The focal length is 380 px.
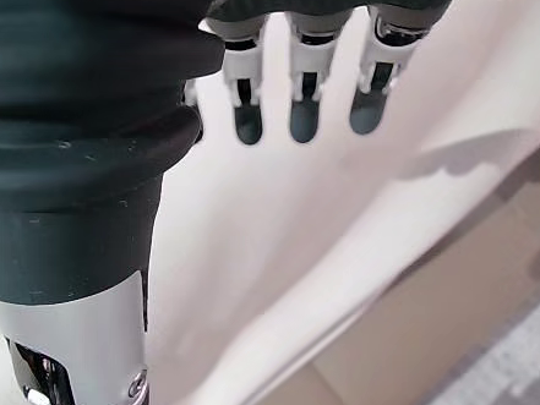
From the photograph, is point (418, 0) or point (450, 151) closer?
point (418, 0)

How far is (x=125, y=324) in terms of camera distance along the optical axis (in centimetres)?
6.5

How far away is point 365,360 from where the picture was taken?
32.5 cm

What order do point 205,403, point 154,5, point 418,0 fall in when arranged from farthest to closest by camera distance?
1. point 205,403
2. point 418,0
3. point 154,5

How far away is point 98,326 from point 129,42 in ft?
0.143

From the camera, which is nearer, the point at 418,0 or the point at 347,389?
the point at 418,0

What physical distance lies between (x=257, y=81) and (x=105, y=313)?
0.115m

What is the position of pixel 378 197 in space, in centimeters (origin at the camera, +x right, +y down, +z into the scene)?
(7.6, -0.3, 27.9)

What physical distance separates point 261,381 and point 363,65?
9.50 inches

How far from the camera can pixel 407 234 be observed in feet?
1.004

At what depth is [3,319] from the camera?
0.058 metres

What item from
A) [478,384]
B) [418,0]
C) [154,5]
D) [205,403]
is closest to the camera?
[154,5]

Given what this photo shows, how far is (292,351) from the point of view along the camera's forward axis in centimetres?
30.0

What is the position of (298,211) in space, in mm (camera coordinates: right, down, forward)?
(17, 6, 244)

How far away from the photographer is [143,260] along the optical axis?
0.065 m

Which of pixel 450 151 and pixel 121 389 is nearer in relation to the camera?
pixel 121 389

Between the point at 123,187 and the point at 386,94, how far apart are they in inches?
5.75

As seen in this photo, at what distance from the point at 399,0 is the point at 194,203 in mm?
132

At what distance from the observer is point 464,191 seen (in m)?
0.315

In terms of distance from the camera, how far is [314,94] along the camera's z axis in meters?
0.168

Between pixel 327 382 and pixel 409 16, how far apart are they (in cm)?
27.9

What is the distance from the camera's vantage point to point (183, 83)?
0.064 m

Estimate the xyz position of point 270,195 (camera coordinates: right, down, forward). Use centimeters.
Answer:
(0.0, -0.4, 22.8)
